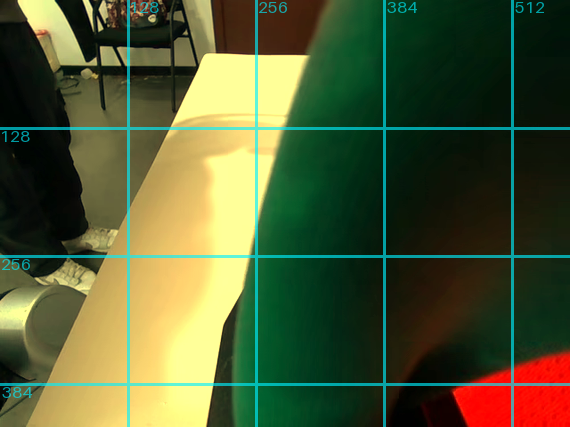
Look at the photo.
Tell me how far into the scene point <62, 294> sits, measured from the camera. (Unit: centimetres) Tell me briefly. Roughly 38.7cm from the viewpoint.
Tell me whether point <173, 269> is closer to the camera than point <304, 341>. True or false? False
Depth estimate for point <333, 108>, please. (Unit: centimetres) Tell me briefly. Close to 5.6cm.
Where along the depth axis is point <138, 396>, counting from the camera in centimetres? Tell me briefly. About 20.8cm.
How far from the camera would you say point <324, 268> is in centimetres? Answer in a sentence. I'd estimate 5.9cm.
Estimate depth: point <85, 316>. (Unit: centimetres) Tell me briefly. Around 24.6cm.
